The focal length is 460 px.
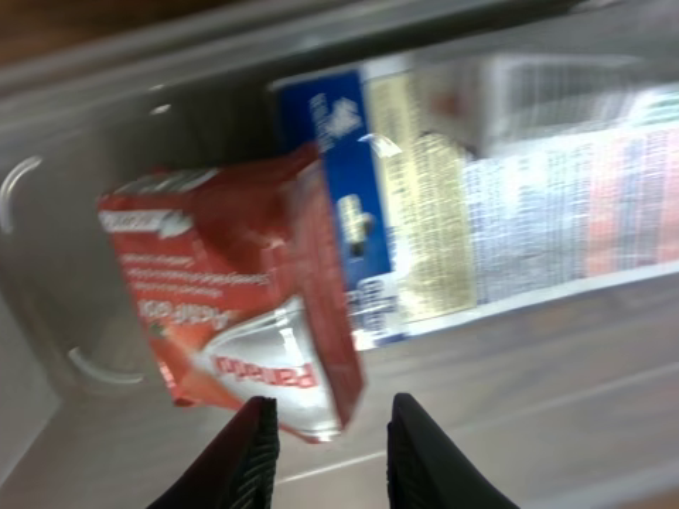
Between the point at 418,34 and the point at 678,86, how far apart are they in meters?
0.09

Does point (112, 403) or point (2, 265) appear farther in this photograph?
point (112, 403)

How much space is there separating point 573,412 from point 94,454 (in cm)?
24.3

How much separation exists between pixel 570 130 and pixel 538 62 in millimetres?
17

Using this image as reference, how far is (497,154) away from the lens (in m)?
0.10

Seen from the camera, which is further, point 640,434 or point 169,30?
point 640,434

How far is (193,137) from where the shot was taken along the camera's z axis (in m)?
0.17

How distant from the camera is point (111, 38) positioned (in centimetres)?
15.3

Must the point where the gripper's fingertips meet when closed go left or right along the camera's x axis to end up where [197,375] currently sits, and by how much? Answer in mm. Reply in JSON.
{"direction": "left", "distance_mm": 44}

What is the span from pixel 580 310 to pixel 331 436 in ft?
0.47

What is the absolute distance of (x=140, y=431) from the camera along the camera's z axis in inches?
8.27

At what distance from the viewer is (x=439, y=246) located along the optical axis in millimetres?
167

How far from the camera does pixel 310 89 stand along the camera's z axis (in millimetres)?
141

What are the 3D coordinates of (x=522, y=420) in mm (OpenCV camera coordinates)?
(96, 87, 244)

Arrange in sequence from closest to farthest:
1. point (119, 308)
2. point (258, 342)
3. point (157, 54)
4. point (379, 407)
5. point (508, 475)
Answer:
point (258, 342) < point (157, 54) < point (119, 308) < point (379, 407) < point (508, 475)

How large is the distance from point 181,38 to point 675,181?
0.604 feet

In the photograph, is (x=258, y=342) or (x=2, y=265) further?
(x=2, y=265)

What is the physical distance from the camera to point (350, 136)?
0.484 feet

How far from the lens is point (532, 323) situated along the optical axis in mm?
222

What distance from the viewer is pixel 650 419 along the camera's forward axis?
0.26m

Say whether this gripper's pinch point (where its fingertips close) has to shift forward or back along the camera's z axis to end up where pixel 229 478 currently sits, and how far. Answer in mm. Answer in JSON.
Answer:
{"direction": "back", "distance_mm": 25}

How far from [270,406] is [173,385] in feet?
0.29

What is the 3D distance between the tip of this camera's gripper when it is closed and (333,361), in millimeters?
49

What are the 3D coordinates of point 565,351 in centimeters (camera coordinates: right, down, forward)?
(11.2, 4.8, 23.1)

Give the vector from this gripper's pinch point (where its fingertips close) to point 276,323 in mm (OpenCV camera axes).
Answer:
(-13, -14, 35)

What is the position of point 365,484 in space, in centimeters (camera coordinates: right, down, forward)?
(1.4, 12.2, 24.3)

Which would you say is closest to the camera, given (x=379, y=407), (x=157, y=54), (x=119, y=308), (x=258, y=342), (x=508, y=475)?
(x=258, y=342)
